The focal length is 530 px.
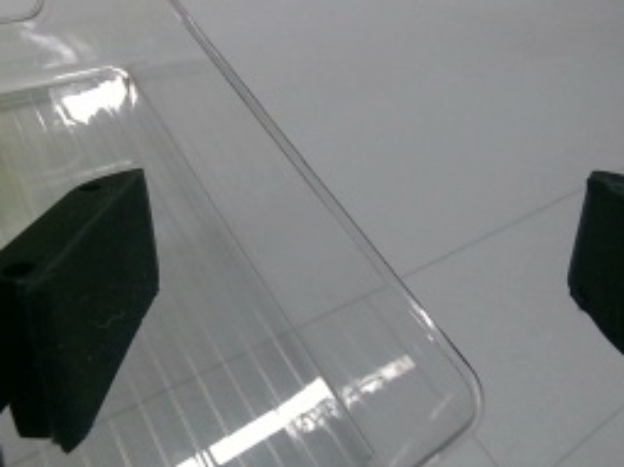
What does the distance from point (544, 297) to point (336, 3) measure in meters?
0.256

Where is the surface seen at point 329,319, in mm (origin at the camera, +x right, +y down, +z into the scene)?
(7, 34, 209)

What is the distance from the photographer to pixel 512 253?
0.248 m

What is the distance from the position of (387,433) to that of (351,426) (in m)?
0.013

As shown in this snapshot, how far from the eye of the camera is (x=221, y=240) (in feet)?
0.741

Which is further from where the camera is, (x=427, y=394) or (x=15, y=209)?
(x=15, y=209)

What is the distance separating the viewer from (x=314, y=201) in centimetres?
24.9

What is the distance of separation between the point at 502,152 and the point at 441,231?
0.263ft

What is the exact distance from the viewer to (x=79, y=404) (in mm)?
77

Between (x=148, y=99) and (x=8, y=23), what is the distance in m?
0.098

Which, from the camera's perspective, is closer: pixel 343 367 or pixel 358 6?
pixel 343 367

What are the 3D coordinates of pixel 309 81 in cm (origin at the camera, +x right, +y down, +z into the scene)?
(-0.1, -8.8, 31.2)

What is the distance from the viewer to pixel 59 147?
0.811 ft

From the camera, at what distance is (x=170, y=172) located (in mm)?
247

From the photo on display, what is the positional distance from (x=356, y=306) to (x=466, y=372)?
5.0 cm

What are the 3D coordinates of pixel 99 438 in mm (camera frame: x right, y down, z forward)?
(-67, 65, 167)

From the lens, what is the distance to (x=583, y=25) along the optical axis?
1.383ft

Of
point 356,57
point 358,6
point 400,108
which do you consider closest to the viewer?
point 400,108

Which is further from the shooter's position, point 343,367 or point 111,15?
point 111,15

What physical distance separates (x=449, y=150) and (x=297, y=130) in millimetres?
84

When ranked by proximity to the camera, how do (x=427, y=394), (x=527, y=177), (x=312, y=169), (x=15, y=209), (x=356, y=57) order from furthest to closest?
(x=356, y=57)
(x=527, y=177)
(x=312, y=169)
(x=15, y=209)
(x=427, y=394)

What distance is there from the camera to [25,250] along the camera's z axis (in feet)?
0.244

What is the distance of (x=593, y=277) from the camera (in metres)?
0.092
